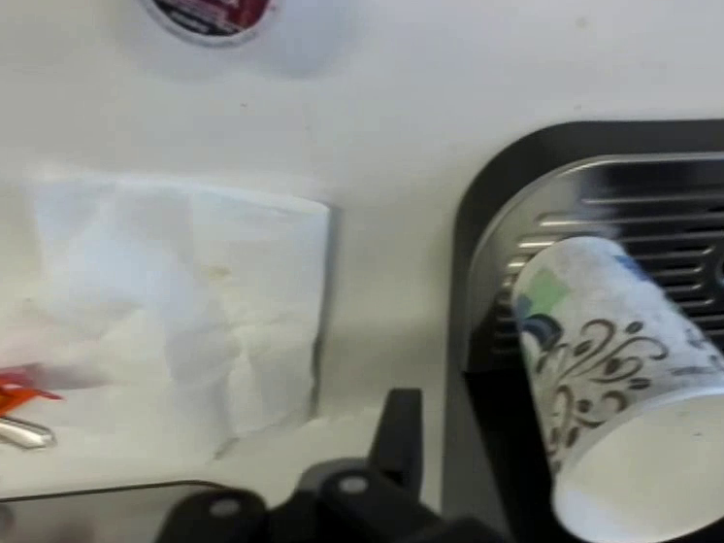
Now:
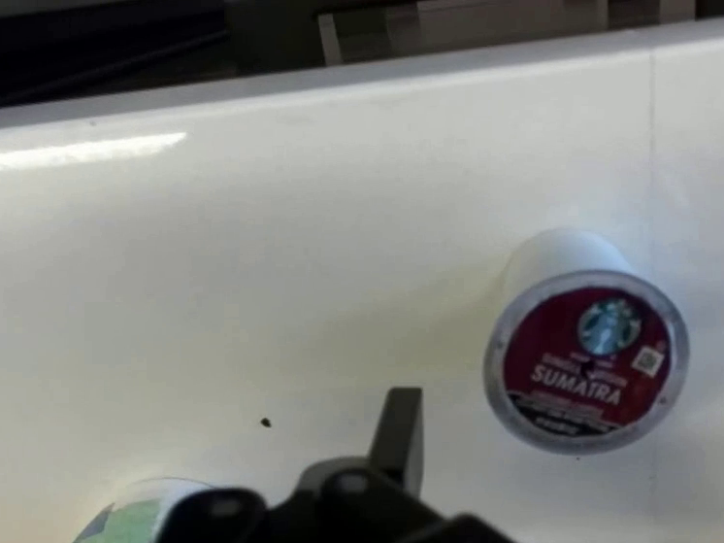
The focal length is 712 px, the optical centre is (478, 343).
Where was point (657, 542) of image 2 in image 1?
[322, 193]
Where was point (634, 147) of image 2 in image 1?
out of view
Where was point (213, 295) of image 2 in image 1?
out of view
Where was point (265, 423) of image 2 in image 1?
out of view
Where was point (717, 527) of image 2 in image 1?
[368, 182]
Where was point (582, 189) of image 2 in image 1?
out of view
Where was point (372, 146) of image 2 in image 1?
out of view
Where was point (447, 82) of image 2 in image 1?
out of view
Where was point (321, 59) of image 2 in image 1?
out of view
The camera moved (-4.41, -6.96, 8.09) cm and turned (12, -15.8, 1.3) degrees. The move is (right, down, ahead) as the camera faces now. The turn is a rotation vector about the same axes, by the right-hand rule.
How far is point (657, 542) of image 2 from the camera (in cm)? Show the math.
In image 1: (322, 193)
Lens distortion: small
With the camera's turn undone = (322, 193) rotated by (-12, 15.8, -1.3) degrees = (521, 348)
Shift in y = 348 - 542 = -194 px
Pixels from centre = 348 - 343 = 5 px
Depth = (focal length × move down - pixels from centre × move ahead) / shift = (712 × (-6.96) - 5 × 8.09) / (-194) = (-4955.52 - 40.45) / (-194) = -4995.97 / (-194) = 25.8 cm
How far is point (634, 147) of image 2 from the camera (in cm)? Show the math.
In image 1: out of view, so can't triangulate
Estimated depth ≈ 18.7 cm
